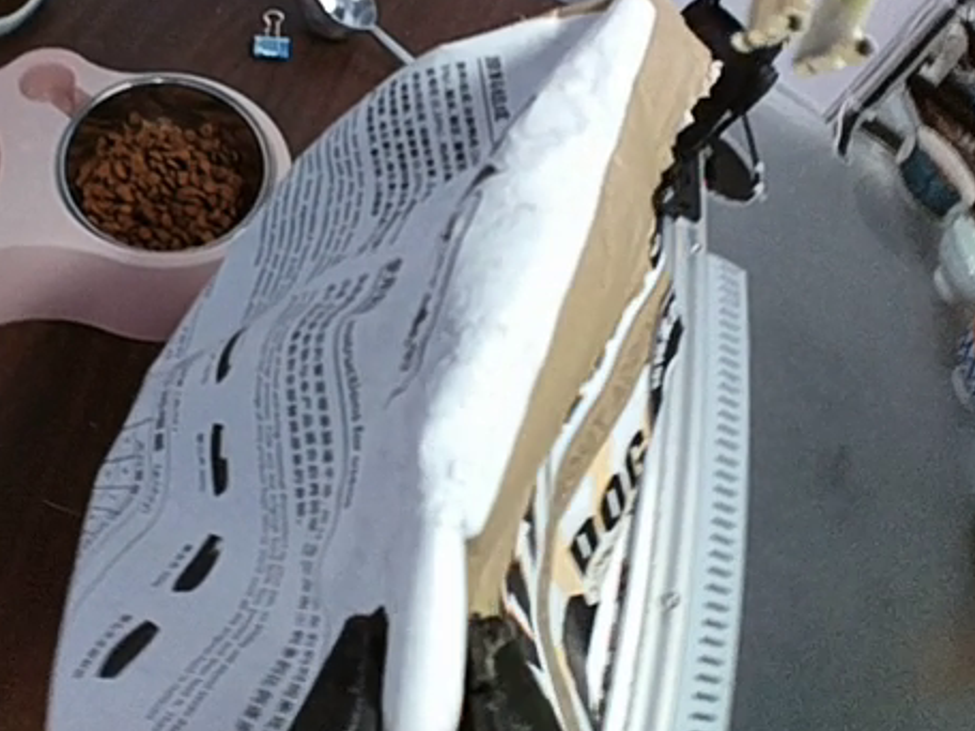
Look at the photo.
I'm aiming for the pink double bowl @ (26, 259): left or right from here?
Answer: left
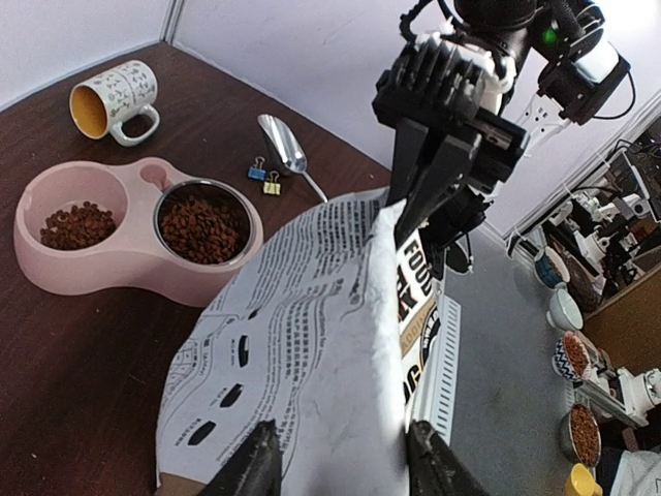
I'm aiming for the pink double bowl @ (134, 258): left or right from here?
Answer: left
